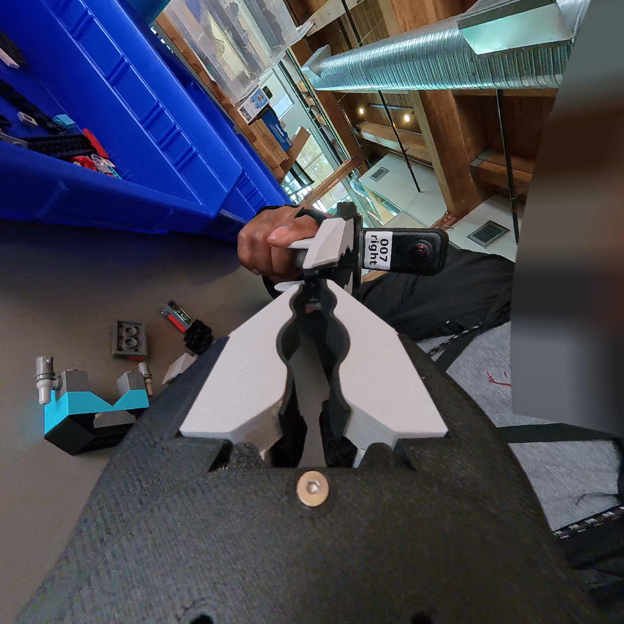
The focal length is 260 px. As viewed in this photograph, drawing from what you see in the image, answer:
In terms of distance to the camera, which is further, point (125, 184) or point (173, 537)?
point (125, 184)

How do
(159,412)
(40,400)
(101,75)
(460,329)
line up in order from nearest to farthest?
(159,412), (40,400), (101,75), (460,329)

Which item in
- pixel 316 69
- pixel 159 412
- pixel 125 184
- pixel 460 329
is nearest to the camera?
pixel 159 412

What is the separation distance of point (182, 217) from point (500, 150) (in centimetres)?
482.6

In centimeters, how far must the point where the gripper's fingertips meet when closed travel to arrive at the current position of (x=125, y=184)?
12.9

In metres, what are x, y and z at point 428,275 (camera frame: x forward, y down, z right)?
(0.259, -0.037, 0.115)

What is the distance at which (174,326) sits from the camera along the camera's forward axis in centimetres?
19.9

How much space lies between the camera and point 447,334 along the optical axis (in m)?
0.366

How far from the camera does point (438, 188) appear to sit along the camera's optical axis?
4870 mm

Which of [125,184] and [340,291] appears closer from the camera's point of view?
[340,291]

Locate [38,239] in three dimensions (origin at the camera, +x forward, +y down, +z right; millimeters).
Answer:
(151, -42, -158)

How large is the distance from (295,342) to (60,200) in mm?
133

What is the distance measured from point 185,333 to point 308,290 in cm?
11.0

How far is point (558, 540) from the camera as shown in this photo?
20.8cm

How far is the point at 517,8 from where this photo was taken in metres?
1.367

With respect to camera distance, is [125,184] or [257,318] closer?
[257,318]

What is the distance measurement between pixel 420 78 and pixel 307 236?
338.0 cm

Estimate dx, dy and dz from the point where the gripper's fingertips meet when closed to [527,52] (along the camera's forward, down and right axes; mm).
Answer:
(1410, -1531, 1289)

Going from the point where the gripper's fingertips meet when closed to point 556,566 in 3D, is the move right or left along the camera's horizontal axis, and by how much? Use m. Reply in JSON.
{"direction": "right", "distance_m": 0.041}

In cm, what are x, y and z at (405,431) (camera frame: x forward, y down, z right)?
(6.4, 2.9, 2.3)

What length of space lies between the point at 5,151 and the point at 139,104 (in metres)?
0.193

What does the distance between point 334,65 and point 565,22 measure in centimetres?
375.9

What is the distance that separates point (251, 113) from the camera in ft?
4.295

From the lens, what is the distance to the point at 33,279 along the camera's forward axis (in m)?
0.135

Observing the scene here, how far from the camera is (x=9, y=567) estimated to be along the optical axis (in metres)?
0.079

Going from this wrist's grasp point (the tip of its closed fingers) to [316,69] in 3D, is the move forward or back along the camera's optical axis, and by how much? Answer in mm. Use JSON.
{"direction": "forward", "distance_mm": 4548}

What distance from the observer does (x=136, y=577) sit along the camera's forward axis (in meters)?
0.040
